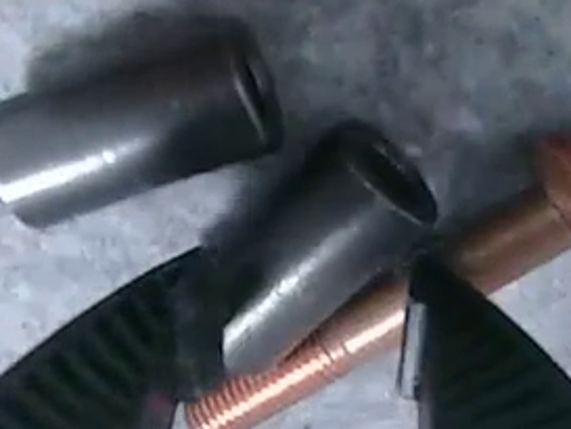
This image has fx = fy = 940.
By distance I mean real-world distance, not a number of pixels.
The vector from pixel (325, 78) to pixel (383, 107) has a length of 9 mm.
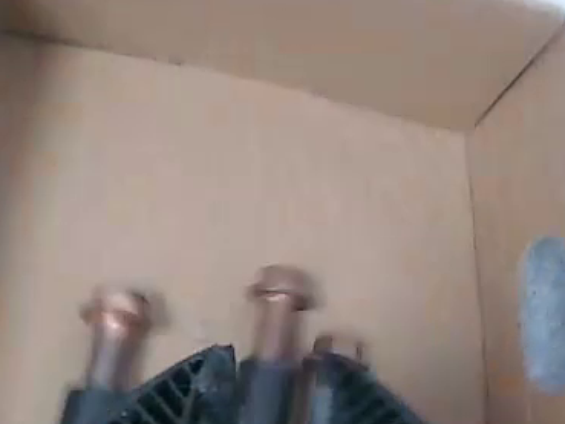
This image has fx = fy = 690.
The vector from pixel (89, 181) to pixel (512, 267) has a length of 147 mm.
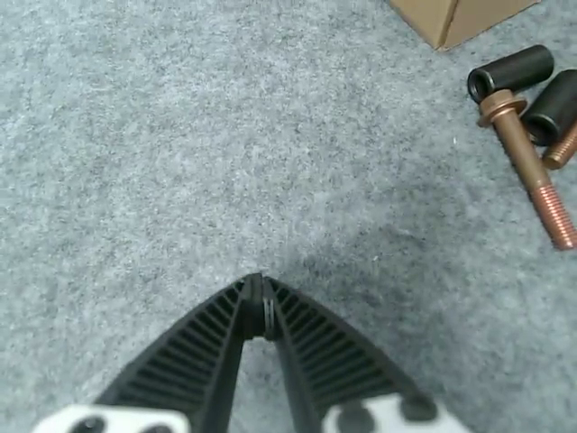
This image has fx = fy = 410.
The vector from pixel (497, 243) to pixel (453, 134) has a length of 56 mm.
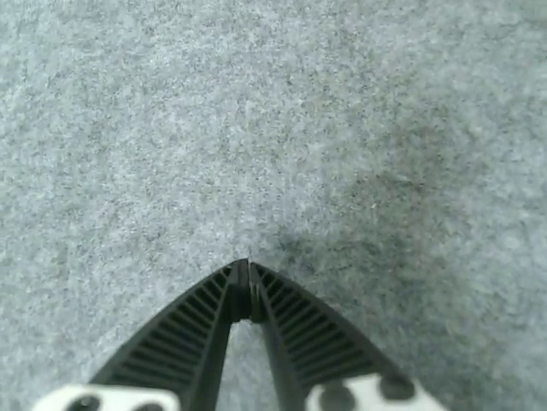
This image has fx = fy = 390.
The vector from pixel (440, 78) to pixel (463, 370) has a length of 126 mm.
